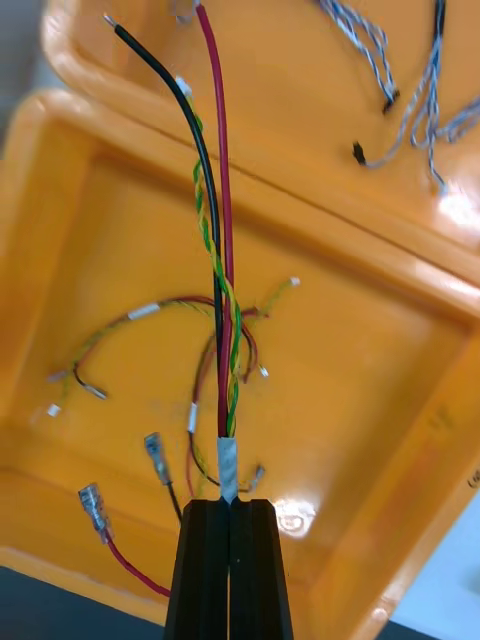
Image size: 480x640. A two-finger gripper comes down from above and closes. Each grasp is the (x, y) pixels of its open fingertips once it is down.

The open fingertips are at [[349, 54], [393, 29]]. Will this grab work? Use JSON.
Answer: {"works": false, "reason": "misses"}

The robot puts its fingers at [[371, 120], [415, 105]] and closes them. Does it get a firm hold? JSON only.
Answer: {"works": false, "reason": "slips"}

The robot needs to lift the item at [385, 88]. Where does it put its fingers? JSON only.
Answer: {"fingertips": [[358, 102], [415, 88]]}

